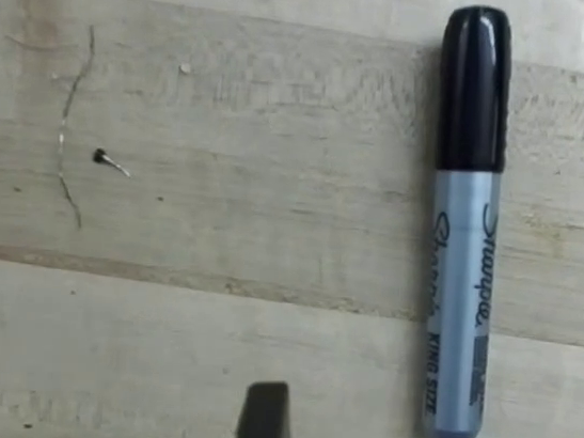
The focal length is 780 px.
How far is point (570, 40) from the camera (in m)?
0.264
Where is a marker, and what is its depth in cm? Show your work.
Position in the image: (466, 225)
Endpoints: (433, 223), (497, 226)
Span in pixels = sqrt((497 - 433)**2 + (226 - 223)**2) = 64 px
Real span ~ 2.0 cm
Depth = focal length * real span / span in pixels = 780 * 2.0 / 64 = 24.4 cm
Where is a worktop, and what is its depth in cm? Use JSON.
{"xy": [254, 210], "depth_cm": 26.7}
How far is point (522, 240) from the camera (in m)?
0.271
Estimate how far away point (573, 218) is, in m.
0.271
